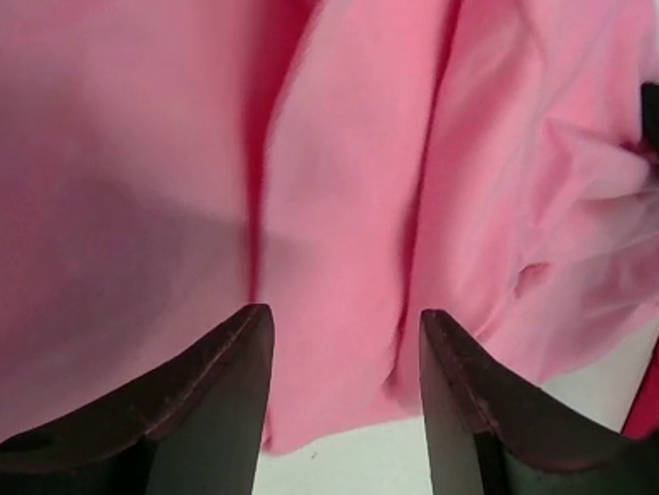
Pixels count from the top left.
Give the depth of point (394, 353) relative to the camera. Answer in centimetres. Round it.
24 centimetres.

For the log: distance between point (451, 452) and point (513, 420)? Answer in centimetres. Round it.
About 2 centimetres.

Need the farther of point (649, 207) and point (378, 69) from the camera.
It's point (649, 207).

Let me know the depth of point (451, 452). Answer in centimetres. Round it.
About 10 centimetres.

